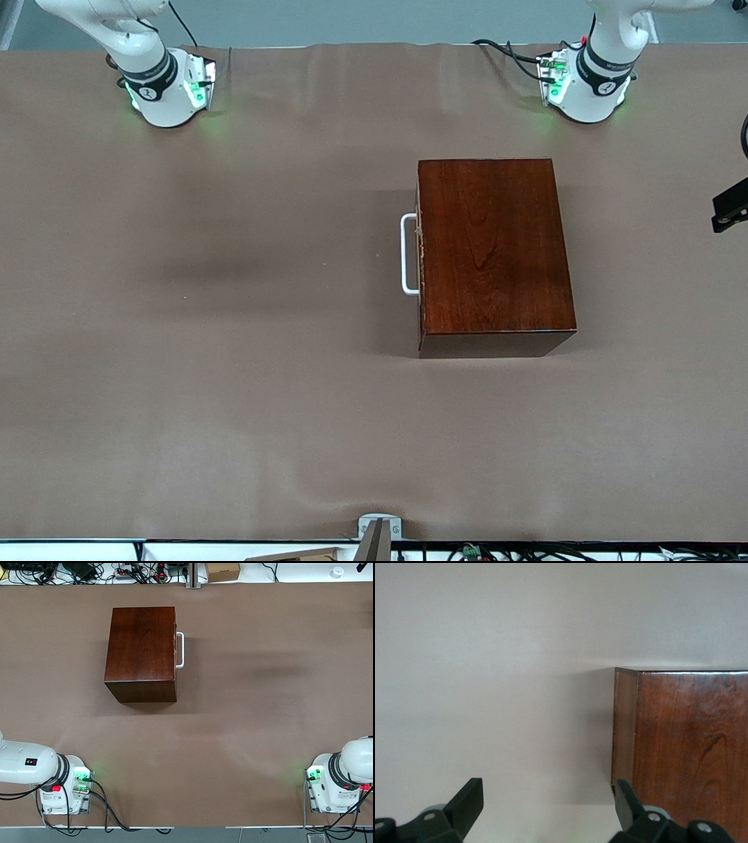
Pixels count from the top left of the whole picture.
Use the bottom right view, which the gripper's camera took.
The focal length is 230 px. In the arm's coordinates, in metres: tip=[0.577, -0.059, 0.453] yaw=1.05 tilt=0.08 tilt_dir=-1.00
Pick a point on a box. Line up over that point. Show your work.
Box: pixel (690, 738)
Where the gripper would land: (565, 701)
Gap right in the picture ≈ 0.232 m
Gap up in the picture ≈ -0.042 m
Picture right, in the arm's axes = (cos(yaw), sin(yaw)) = (cos(1.05), sin(1.05)) = (0.498, 0.867)
Picture up, in the arm's axes = (-sin(yaw), cos(yaw)) = (-0.867, 0.498)
Move = gap right * picture right + gap up * picture up = 0.232 * (0.498, 0.867) + (-0.042) * (-0.867, 0.498) = (0.152, 0.180) m
Target = tip + move = (0.577, -0.059) + (0.152, 0.180) = (0.729, 0.121) m
Distance to move = sqrt(0.152^2 + 0.180^2) = 0.236 m
Already lined up (within 0.02 m)? 0.236 >= 0.02, so no
